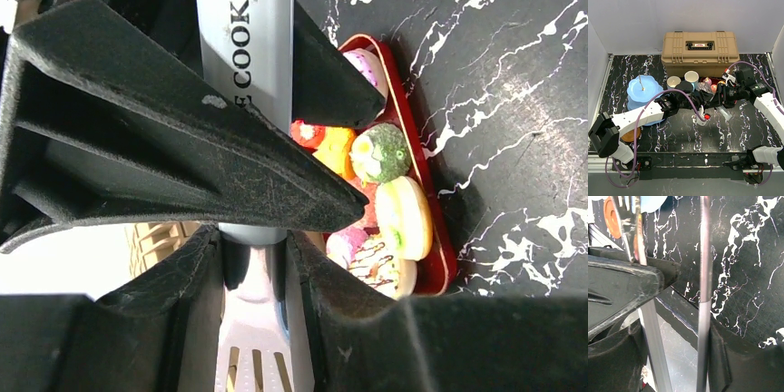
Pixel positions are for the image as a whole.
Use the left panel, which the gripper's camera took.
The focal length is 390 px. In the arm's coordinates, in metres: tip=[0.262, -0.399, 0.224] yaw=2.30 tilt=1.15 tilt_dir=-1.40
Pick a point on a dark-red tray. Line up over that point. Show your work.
Dark-red tray: pixel (438, 269)
Going straight down, the gripper lands at: (556, 150)
Error right in the image ≈ -0.058 m
Error up in the image ≈ -0.121 m
Image right, in the arm's axes = (cos(yaw), sin(yaw)) = (cos(2.30), sin(2.30)) = (-0.666, 0.746)
Image up, in the arm's axes = (-sin(yaw), cos(yaw)) = (-0.746, -0.666)
Move = error right · image right + error up · image up = -0.058 · (-0.666, 0.746) + (-0.121) · (-0.746, -0.666) = (0.129, 0.037) m
Target = tip + move = (0.262, -0.399) + (0.129, 0.037) = (0.391, -0.362) m
Length of the move = √(0.129² + 0.037²) = 0.134 m
Lined up before the move (within 0.02 m)? 0.134 ≥ 0.02, so no
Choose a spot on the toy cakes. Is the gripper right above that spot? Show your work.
Toy cakes: pixel (380, 151)
Going straight down, the gripper lands at: (556, 150)
Error right in the image ≈ -0.119 m
Error up in the image ≈ -0.031 m
Image right, in the arm's axes = (cos(yaw), sin(yaw)) = (cos(2.30), sin(2.30)) = (-0.666, 0.746)
Image up, in the arm's axes = (-sin(yaw), cos(yaw)) = (-0.746, -0.666)
Move = error right · image right + error up · image up = -0.119 · (-0.666, 0.746) + (-0.031) · (-0.746, -0.666) = (0.102, -0.068) m
Target = tip + move = (0.262, -0.399) + (0.102, -0.068) = (0.364, -0.467) m
Length of the move = √(0.102² + (-0.068)²) = 0.123 m
Lined up (within 0.02 m)? 0.123 ≥ 0.02, so no
